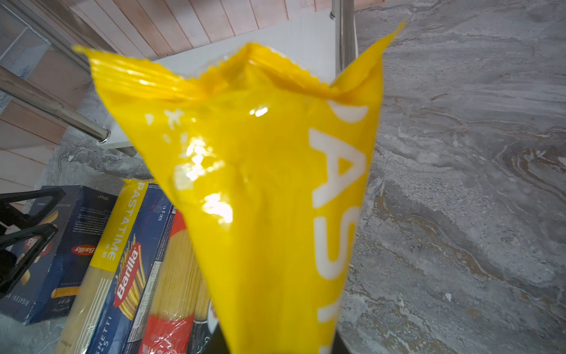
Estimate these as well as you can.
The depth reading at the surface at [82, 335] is 282 mm.
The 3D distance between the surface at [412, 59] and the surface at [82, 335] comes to 648 mm.
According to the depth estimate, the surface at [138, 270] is 285 mm from the camera.
